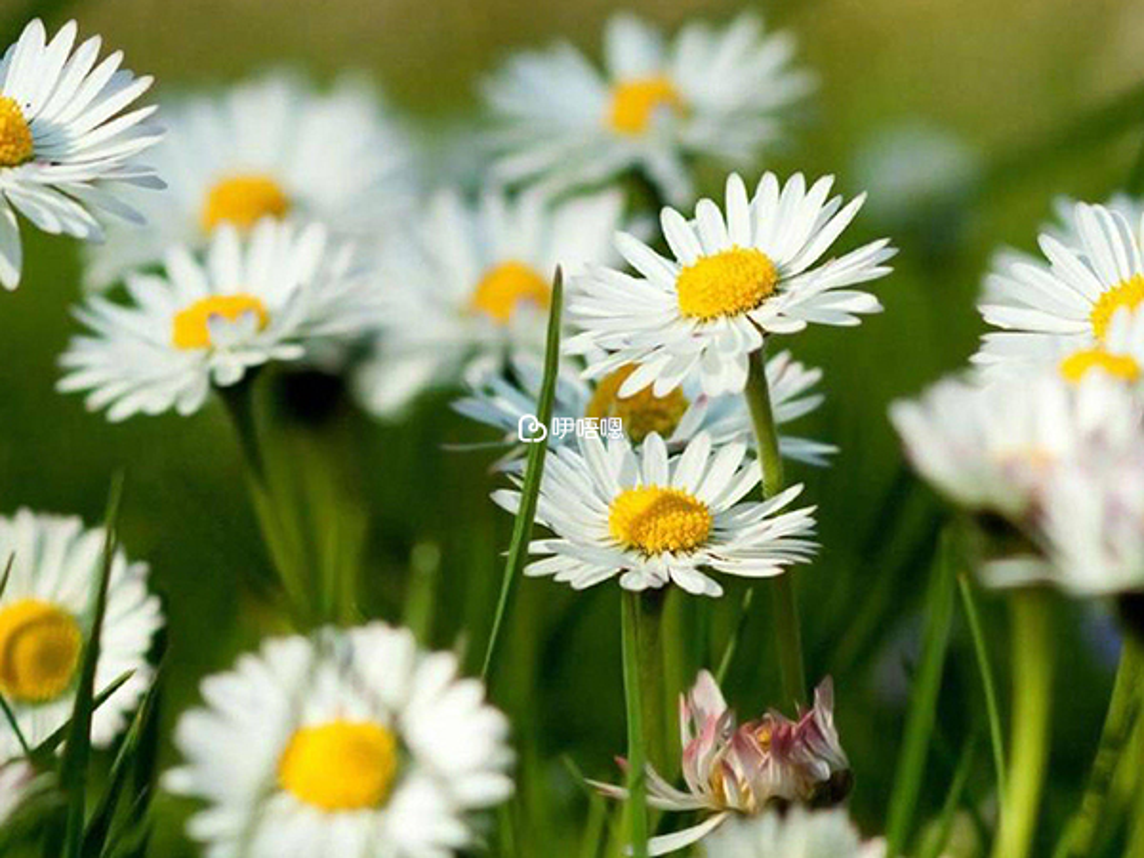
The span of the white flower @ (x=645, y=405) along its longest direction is 3 centimetres.
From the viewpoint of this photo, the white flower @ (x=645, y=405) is 24 centimetres away.
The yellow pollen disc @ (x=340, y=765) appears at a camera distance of 19 centimetres.
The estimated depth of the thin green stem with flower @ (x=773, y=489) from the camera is 21 centimetres.
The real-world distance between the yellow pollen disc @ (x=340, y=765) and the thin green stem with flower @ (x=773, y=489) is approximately 4 centimetres.
